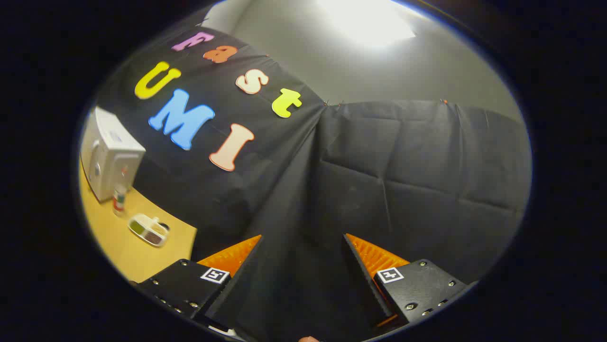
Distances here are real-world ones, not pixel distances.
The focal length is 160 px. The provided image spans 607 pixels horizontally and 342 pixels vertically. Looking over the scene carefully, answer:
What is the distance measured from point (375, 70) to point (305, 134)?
4.300ft

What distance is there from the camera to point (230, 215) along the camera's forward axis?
82.1 centimetres

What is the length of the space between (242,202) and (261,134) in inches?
19.65

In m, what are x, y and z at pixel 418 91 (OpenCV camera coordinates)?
(1.166, -0.950, 1.000)

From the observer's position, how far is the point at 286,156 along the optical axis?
0.987m

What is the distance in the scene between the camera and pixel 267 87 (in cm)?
91.6

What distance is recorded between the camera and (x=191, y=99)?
0.627 m

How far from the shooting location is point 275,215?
0.766 meters

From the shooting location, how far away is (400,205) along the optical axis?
1.706 ft

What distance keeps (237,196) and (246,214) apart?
0.145 metres

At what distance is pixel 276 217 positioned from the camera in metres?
0.759

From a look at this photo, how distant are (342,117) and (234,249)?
1.080 meters

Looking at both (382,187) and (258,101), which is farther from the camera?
(258,101)

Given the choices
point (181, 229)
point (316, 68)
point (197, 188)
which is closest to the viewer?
point (181, 229)

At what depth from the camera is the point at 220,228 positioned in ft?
2.559

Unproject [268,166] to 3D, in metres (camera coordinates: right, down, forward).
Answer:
(-0.226, -0.052, 0.953)
